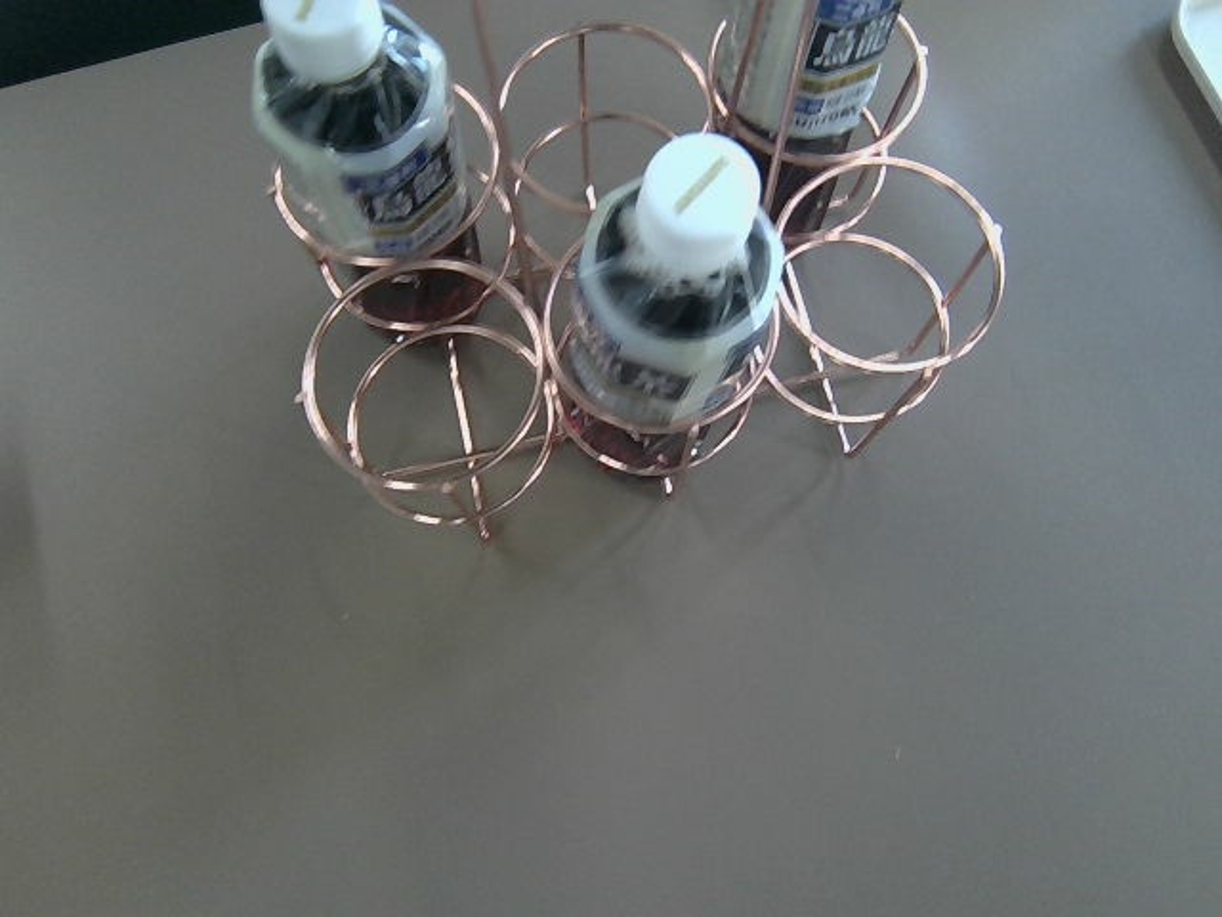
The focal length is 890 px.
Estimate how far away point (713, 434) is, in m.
0.407
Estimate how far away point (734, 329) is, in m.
0.257
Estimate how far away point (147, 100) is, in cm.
47.7
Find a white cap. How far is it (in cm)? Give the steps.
Pixel: (329, 39)
Edges: (273, 42), (380, 42)
Span in pixels = 380 − 273 = 107 px
Real span ≈ 3.1 cm
Distance = focal length × real span / span in pixels = 890 × 3.1 / 107 = 25.8 cm
